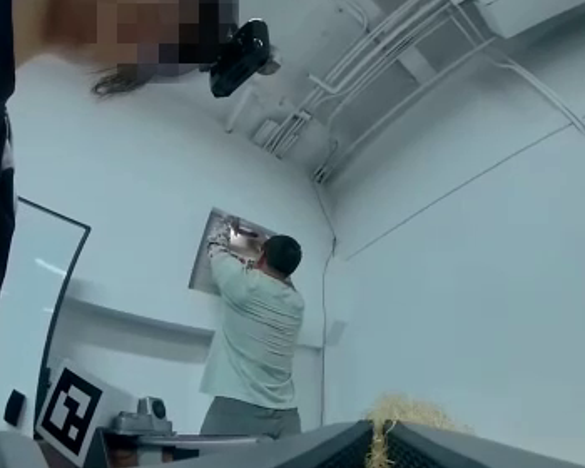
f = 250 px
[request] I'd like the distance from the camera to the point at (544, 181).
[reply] approximately 741 mm
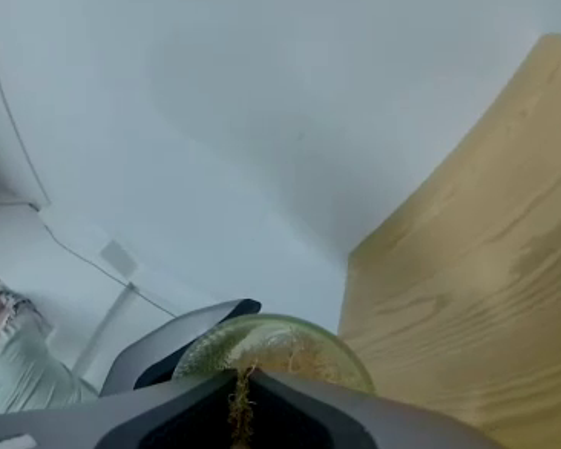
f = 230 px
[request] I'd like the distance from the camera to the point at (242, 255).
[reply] approximately 730 mm
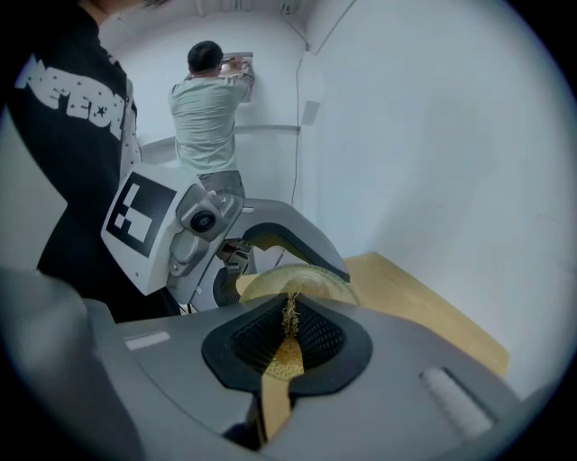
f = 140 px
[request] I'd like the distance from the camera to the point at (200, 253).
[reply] approximately 90 mm
